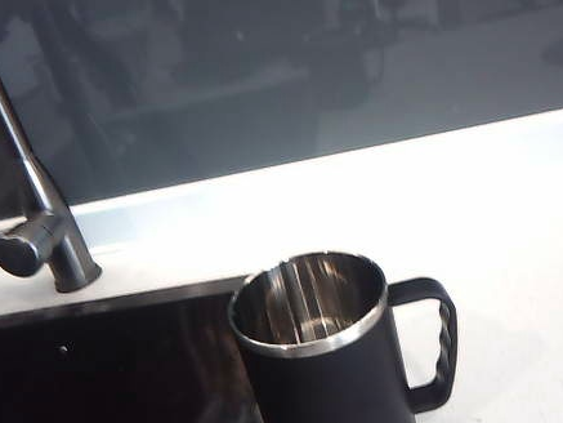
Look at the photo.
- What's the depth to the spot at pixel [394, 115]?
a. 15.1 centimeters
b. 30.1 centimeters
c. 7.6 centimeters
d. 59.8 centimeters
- d. 59.8 centimeters
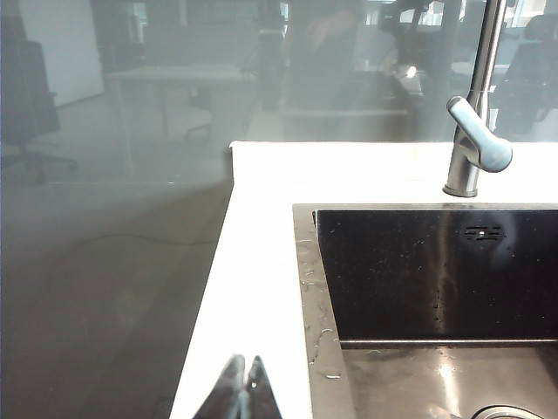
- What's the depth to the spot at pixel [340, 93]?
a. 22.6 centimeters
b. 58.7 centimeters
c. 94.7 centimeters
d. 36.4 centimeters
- b. 58.7 centimeters
